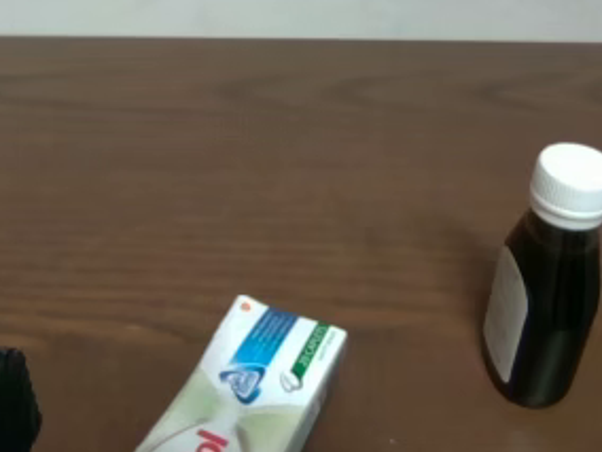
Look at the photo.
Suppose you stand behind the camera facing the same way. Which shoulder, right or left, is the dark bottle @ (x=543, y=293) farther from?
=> left
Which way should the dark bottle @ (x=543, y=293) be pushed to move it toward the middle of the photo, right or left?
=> left
